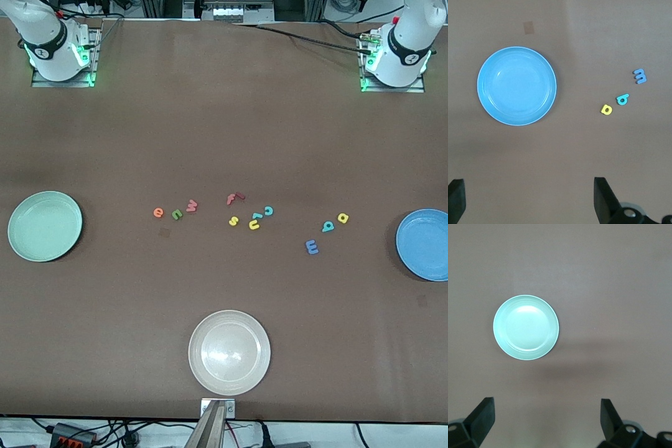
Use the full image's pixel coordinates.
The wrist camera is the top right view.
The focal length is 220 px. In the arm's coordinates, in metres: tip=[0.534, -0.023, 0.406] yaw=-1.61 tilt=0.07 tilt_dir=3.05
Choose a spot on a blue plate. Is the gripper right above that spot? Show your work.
Blue plate: at (517, 86)
Where the gripper would land: (541, 98)
Error right in the image ≈ -0.060 m
Error up in the image ≈ 0.032 m
Image right, in the arm's axes = (cos(yaw), sin(yaw)) = (cos(-1.61), sin(-1.61)) = (-0.039, -0.999)
Image up, in the arm's axes = (-sin(yaw), cos(yaw)) = (0.999, -0.039)
Move = error right * image right + error up * image up = -0.060 * (-0.039, -0.999) + 0.032 * (0.999, -0.039) = (0.034, 0.059) m
Goal = tip + move = (0.534, -0.023) + (0.034, 0.059) = (0.568, 0.036) m
Length of the move = sqrt(0.034^2 + 0.059^2) = 0.068 m
Lined up (within 0.02 m)? 0.068 >= 0.02, so no
